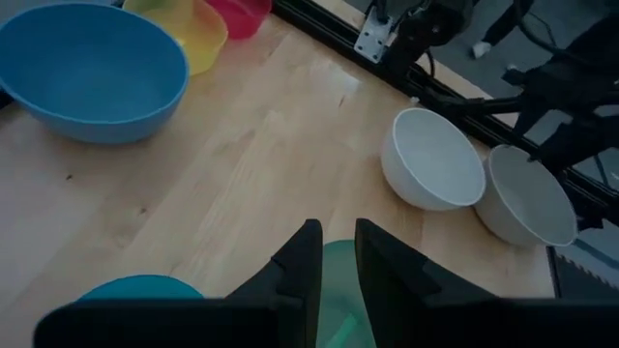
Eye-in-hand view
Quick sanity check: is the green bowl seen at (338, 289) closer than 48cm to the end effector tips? yes
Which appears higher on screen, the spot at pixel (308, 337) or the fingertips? the fingertips
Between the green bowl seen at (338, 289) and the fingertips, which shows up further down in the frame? the green bowl seen at (338, 289)
